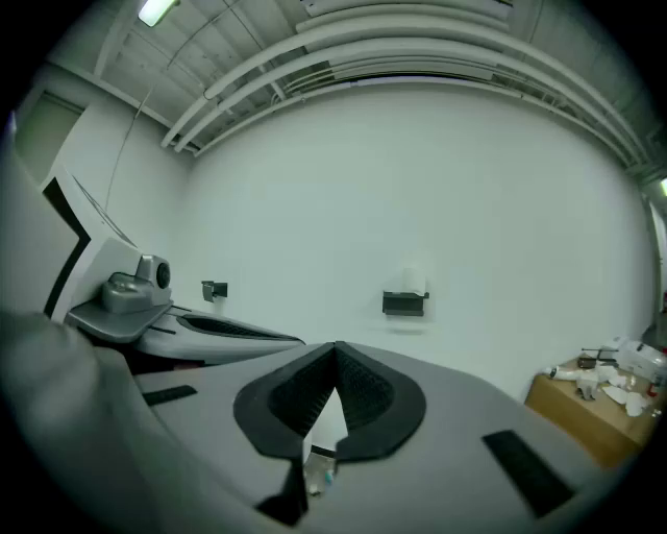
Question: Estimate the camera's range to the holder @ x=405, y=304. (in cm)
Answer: 62

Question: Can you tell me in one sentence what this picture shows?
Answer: A wide-angle view of a plain, pale-walled room with grey and black equipment in the foreground, pipes near the ceiling, and a cluttered brown surface on the right.

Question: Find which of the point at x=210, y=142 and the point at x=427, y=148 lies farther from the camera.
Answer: point at x=210, y=142

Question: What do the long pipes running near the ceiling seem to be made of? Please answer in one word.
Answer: Metal

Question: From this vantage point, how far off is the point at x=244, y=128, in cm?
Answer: 115

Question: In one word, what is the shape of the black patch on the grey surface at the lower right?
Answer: Rectangular

